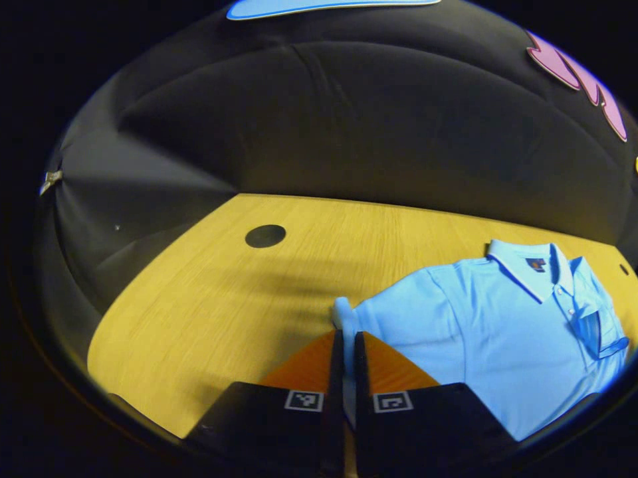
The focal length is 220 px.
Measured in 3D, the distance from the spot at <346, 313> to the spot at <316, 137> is 24 cm.
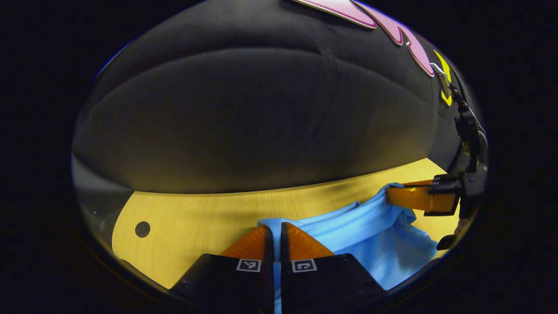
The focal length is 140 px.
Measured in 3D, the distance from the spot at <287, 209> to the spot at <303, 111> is 19 cm.
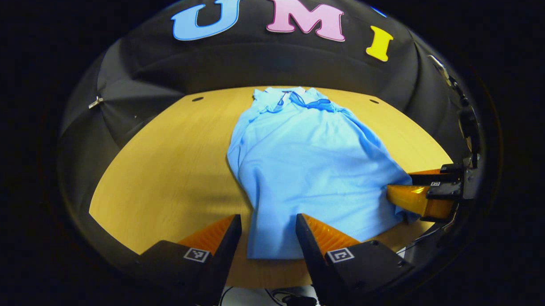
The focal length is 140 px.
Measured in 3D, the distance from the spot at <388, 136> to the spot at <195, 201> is 44 cm.
